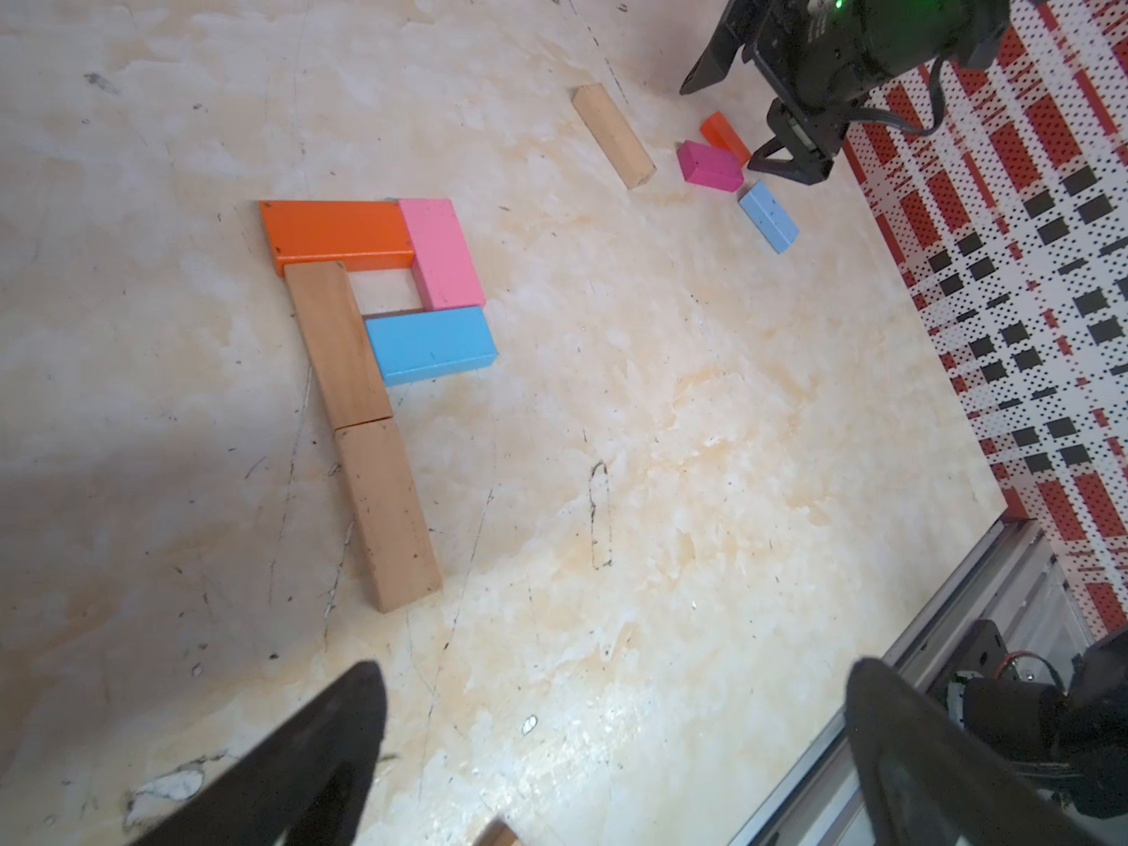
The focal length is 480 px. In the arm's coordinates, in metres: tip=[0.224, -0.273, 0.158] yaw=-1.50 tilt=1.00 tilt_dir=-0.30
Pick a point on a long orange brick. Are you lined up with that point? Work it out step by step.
Long orange brick: pixel (336, 234)
Where the gripper would land if it went straight down: (452, 668)
Gap right in the image ≈ -0.084 m
Gap up in the image ≈ 0.175 m
Image right, in the arm's axes = (cos(yaw), sin(yaw)) = (cos(-1.50), sin(-1.50)) = (0.071, -0.997)
Image up, in the arm's axes = (-sin(yaw), cos(yaw)) = (0.997, 0.071)
Move = gap right × image right + gap up × image up = -0.084 × (0.071, -0.997) + 0.175 × (0.997, 0.071) = (0.169, 0.096) m
Goal = tip + move = (0.224, -0.273) + (0.169, 0.096) = (0.393, -0.177) m
Distance to move = √(0.169² + 0.096²) = 0.194 m
Lined up (within 0.02 m)? 0.194 ≥ 0.02, so no
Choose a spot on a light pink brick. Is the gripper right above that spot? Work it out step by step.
Light pink brick: pixel (443, 253)
Where the gripper would land if it went straight down: (452, 668)
Gap right in the image ≈ -0.036 m
Gap up in the image ≈ 0.186 m
Image right, in the arm's axes = (cos(yaw), sin(yaw)) = (cos(-1.50), sin(-1.50)) = (0.071, -0.997)
Image up, in the arm's axes = (-sin(yaw), cos(yaw)) = (0.997, 0.071)
Move = gap right × image right + gap up × image up = -0.036 × (0.071, -0.997) + 0.186 × (0.997, 0.071) = (0.183, 0.049) m
Goal = tip + move = (0.224, -0.273) + (0.183, 0.049) = (0.407, -0.224) m
Distance to move = √(0.183² + 0.049²) = 0.189 m
Lined up (within 0.02 m)? 0.189 ≥ 0.02, so no
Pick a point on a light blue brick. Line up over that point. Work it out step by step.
Light blue brick: pixel (429, 343)
Where the gripper would land if it went straight down: (452, 668)
Gap right in the image ≈ -0.034 m
Gap up in the image ≈ 0.136 m
Image right, in the arm's axes = (cos(yaw), sin(yaw)) = (cos(-1.50), sin(-1.50)) = (0.071, -0.997)
Image up, in the arm's axes = (-sin(yaw), cos(yaw)) = (0.997, 0.071)
Move = gap right × image right + gap up × image up = -0.034 × (0.071, -0.997) + 0.136 × (0.997, 0.071) = (0.133, 0.044) m
Goal = tip + move = (0.224, -0.273) + (0.133, 0.044) = (0.357, -0.229) m
Distance to move = √(0.133² + 0.044²) = 0.140 m
Lined up already (within 0.02 m)? 0.140 ≥ 0.02, so no
